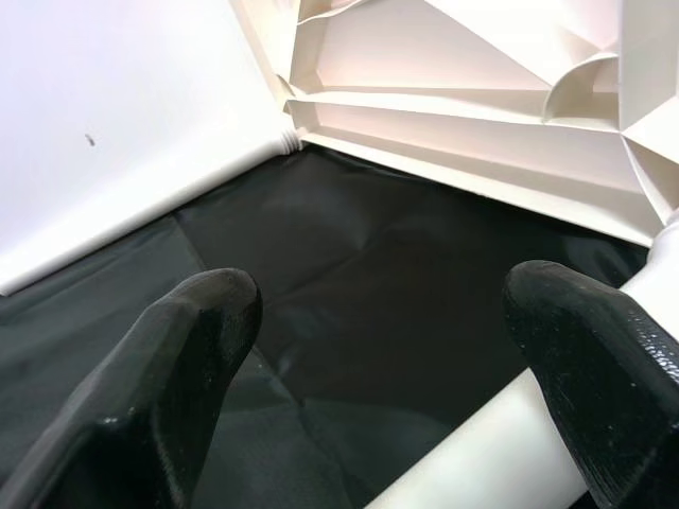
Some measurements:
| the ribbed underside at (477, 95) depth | 294 mm |
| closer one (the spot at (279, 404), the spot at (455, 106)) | the spot at (279, 404) |
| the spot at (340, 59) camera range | 433 mm |
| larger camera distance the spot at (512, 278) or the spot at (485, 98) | the spot at (485, 98) |
